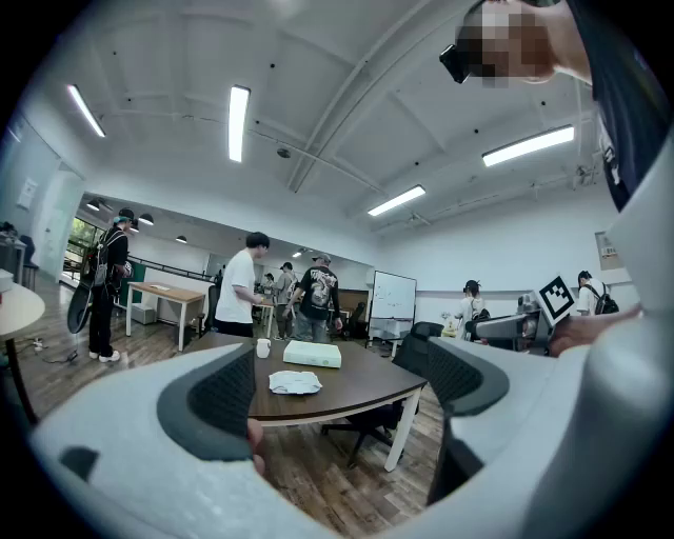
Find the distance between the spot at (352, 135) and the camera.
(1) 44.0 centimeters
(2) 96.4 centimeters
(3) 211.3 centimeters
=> (3)
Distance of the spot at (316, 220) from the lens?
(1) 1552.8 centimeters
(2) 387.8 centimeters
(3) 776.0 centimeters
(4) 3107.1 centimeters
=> (2)
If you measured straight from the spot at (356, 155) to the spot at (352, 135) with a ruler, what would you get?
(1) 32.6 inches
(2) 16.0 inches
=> (2)
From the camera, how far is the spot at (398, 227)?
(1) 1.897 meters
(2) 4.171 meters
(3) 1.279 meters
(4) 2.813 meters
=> (2)
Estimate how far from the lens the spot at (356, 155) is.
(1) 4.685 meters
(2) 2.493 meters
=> (2)
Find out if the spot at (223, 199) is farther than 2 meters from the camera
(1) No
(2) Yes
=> (2)
